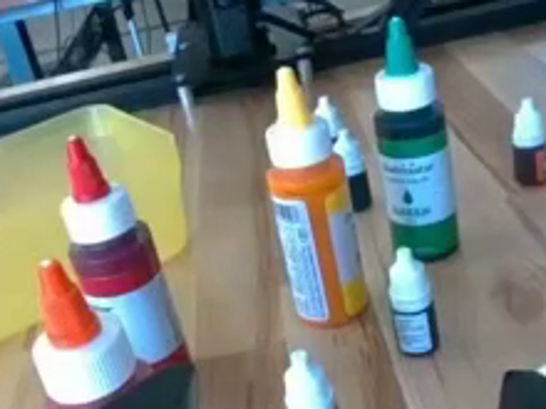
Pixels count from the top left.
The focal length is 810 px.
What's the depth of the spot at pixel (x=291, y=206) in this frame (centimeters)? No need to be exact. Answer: 35 cm.
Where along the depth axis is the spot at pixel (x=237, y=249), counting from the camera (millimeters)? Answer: 469 mm.
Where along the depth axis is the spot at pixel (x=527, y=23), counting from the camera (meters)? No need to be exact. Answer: 0.73 m.
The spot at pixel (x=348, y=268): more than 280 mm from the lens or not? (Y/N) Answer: Y.
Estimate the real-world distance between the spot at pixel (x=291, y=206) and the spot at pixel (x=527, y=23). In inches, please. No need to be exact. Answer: 19 in.
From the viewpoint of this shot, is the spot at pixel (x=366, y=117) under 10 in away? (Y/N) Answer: N.
